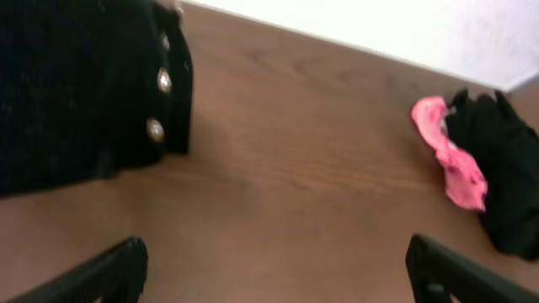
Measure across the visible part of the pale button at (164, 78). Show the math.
Actual size ~ 2.9 cm
Edge pixels: (164, 69), (164, 93)
Size in pixels = 93 - 69 = 24 px
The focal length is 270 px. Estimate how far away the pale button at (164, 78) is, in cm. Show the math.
Depth = focal length * actual size / size in pixels = 270 * 2.9 / 24 = 32.6 cm
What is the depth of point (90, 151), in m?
0.267
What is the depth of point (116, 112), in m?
0.285
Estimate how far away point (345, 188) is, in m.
0.444
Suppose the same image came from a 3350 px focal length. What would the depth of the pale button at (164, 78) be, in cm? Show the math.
Depth = focal length * actual size / size in pixels = 3350 * 2.9 / 24 = 404.8 cm
